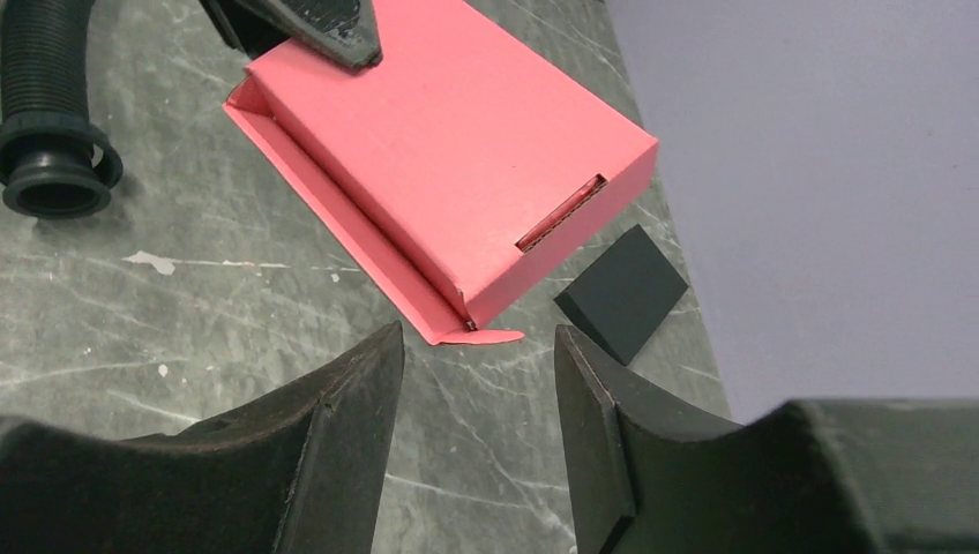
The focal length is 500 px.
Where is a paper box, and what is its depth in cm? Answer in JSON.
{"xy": [463, 164], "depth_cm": 15.5}
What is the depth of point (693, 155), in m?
0.67
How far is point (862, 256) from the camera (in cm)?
48.2
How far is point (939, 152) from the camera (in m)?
0.43
